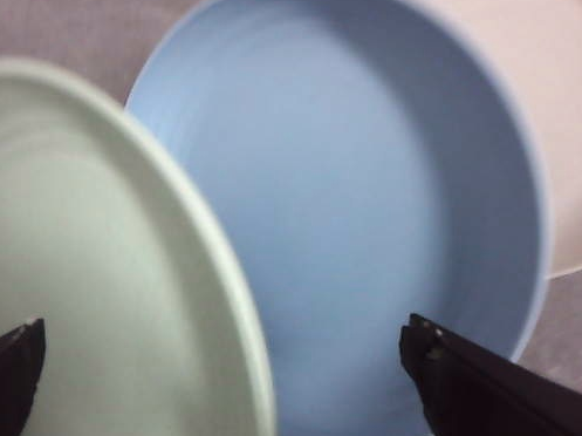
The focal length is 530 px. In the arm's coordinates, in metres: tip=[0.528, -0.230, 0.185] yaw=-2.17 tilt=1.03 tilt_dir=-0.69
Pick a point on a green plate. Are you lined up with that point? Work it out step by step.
Green plate: pixel (66, 285)
Spot straight below the gripper: (217, 365)
Error right in the picture ≈ -0.050 m
Error up in the picture ≈ 0.040 m
Picture right, in the arm's axes = (cos(yaw), sin(yaw)) = (cos(-2.17), sin(-2.17)) = (-0.564, -0.826)
Picture up, in the arm's axes = (-sin(yaw), cos(yaw)) = (0.826, -0.564)
Move = error right × picture right + error up × picture up = -0.050 × (-0.564, -0.826) + 0.040 × (0.826, -0.564) = (0.061, 0.019) m
New position = tip + move = (0.528, -0.230) + (0.061, 0.019) = (0.589, -0.211) m
Distance to move = √(0.061² + 0.019²) = 0.064 m
Lined up (within 0.02 m)? 0.064 ≥ 0.02, so no
